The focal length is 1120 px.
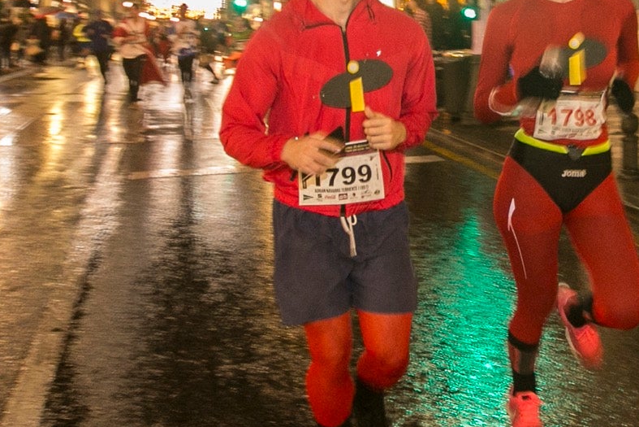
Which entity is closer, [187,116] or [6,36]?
[187,116]

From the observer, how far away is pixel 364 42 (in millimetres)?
3160

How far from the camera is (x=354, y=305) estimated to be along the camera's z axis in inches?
130

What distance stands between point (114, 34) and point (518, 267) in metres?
15.6

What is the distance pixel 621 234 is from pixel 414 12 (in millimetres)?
12502

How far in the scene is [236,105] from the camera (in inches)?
124

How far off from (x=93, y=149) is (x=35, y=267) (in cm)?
653

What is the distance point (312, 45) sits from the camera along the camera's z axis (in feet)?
10.2

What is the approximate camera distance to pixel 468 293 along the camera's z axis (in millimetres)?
6008

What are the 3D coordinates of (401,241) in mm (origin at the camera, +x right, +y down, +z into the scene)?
(238, 79, 3259)

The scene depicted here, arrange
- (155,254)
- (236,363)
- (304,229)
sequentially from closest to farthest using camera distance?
(304,229) → (236,363) → (155,254)

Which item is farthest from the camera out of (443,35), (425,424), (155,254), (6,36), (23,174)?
(6,36)

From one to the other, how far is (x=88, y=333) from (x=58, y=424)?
4.06 ft

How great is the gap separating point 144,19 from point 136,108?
161 cm

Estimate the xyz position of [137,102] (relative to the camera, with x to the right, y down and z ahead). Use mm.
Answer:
(-3284, -2006, 20449)

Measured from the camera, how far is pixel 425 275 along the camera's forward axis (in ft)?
21.1

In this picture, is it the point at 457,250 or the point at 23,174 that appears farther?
the point at 23,174

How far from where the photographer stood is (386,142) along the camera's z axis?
9.90ft

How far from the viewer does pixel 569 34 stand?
12.2 feet

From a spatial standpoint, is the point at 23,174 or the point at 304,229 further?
the point at 23,174

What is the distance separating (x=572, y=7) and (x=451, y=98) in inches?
445

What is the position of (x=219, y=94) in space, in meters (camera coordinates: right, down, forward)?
(-2.11, -2.52, 23.81)

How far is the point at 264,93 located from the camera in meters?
3.13
